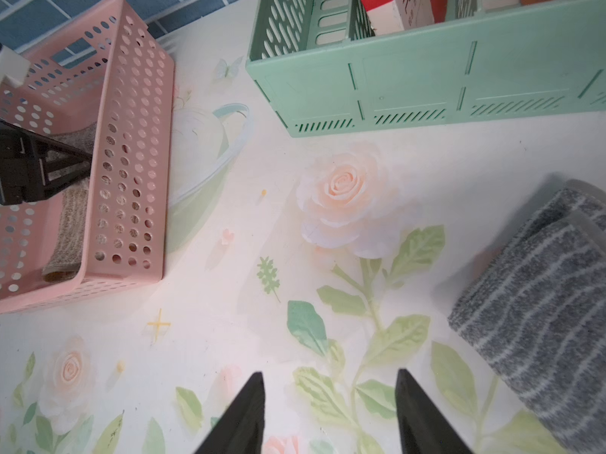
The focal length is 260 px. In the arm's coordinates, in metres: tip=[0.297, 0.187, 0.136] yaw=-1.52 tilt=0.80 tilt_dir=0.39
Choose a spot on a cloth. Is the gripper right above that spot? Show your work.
Cloth: pixel (568, 316)
Going straight down, the gripper lands at: (372, 343)
Gap right in the picture ≈ 0.127 m
Gap up in the picture ≈ 0.021 m
Picture right, in the arm's axes = (cos(yaw), sin(yaw)) = (cos(-1.52), sin(-1.52)) = (0.051, -0.999)
Picture up, in the arm's axes = (-sin(yaw), cos(yaw)) = (0.999, 0.051)
Move = gap right × picture right + gap up × picture up = 0.127 × (0.051, -0.999) + 0.021 × (0.999, 0.051) = (0.027, -0.126) m
Target = tip + move = (0.297, 0.187) + (0.027, -0.126) = (0.324, 0.061) m
Distance to move = √(0.027² + (-0.126)²) = 0.129 m
Lined up (within 0.02 m)? 0.129 ≥ 0.02, so no
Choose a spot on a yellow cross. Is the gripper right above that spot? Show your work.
Yellow cross: pixel (151, 324)
Going straight down, the gripper lands at: (372, 343)
Gap right in the picture ≈ -0.244 m
Gap up in the picture ≈ 0.009 m
Picture right, in the arm's axes = (cos(yaw), sin(yaw)) = (cos(-1.52), sin(-1.52)) = (0.051, -0.999)
Picture up, in the arm's axes = (-sin(yaw), cos(yaw)) = (0.999, 0.051)
Move = gap right × picture right + gap up × picture up = -0.244 × (0.051, -0.999) + 0.009 × (0.999, 0.051) = (-0.003, 0.244) m
Target = tip + move = (0.297, 0.187) + (-0.003, 0.244) = (0.294, 0.431) m
Distance to move = √((-0.003)² + 0.244²) = 0.244 m
Lined up (within 0.02 m)? 0.244 ≥ 0.02, so no
